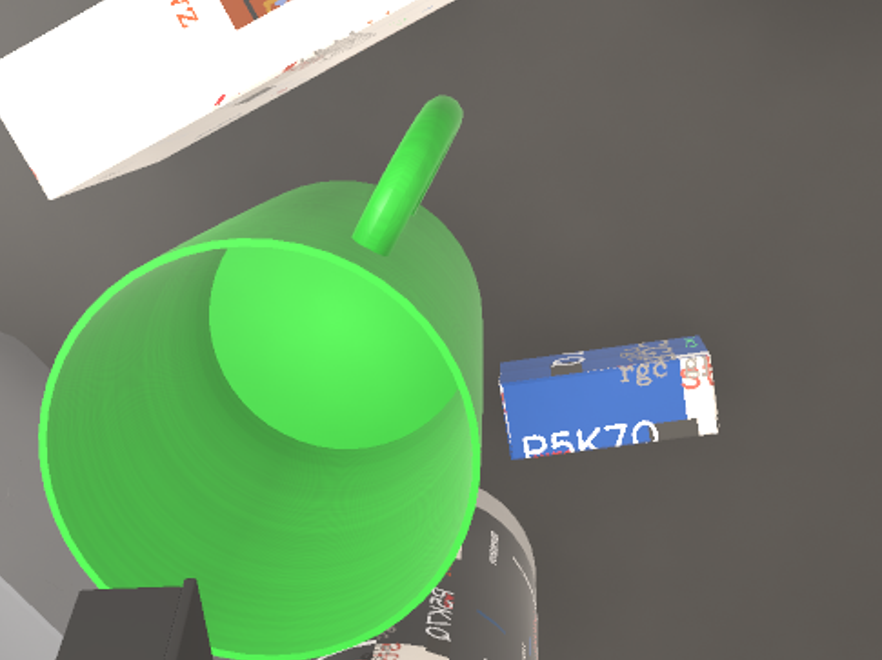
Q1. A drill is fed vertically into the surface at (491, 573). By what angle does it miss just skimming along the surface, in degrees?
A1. 0

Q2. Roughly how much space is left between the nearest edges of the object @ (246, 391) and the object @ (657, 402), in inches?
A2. 0.3

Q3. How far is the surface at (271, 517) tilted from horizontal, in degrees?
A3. 88

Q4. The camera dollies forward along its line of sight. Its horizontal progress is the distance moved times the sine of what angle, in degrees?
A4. 15

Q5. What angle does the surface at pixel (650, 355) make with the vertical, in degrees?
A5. 1

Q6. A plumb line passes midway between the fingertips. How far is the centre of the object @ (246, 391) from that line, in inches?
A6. 2.7

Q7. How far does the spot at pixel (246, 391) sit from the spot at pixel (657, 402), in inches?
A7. 5.1

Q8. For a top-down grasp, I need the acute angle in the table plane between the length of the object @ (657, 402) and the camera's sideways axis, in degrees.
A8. 9

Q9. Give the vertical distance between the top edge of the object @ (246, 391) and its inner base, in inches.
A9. 4.6

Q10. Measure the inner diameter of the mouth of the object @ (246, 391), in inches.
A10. 3.6

